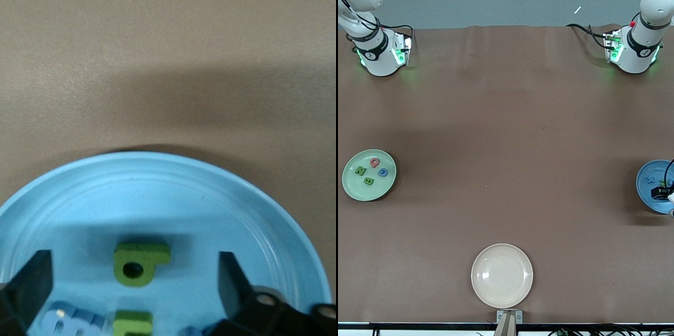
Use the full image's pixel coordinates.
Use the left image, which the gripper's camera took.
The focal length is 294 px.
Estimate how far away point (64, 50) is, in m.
0.155
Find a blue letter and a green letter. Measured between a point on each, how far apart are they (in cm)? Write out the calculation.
Blue letter: at (72, 321), depth: about 17.8 cm
Green letter: at (142, 260), depth: about 16.4 cm
Offset in the image plane: about 6.1 cm
Depth offset = 17.8 - 16.4 = 1.4 cm
Distance = sqrt(offset in the image plane^2 + depth offset^2) = sqrt(6.1^2 + 1.4^2) = 6.3 cm
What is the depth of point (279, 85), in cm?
15.4
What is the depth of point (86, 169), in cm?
14.8
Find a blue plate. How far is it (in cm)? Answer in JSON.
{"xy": [137, 196], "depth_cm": 16.5}
